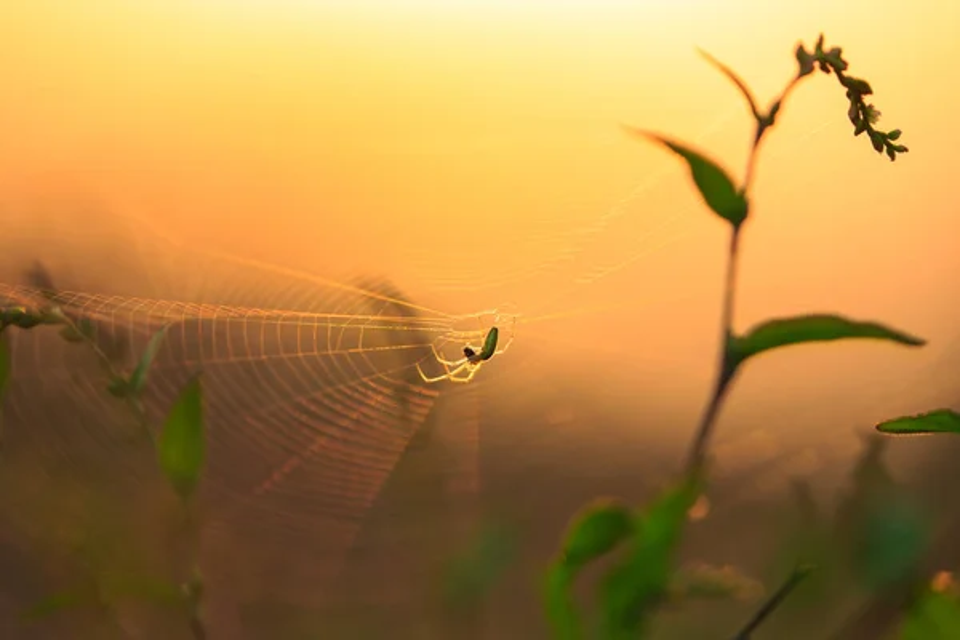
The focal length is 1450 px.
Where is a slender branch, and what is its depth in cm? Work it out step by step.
Location: (732, 304)
Edge pixels: (693, 471), (796, 77)
Size in pixels = sqrt((796 - 693)^2 + (471 - 77)^2) = 407 px
Physical size ≈ 9.3 cm
Depth = focal length * physical size / size in pixels = 1450 * 9.3 / 407 = 33.1 cm
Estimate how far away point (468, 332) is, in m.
0.42
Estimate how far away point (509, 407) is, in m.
0.42
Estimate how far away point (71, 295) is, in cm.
41.8
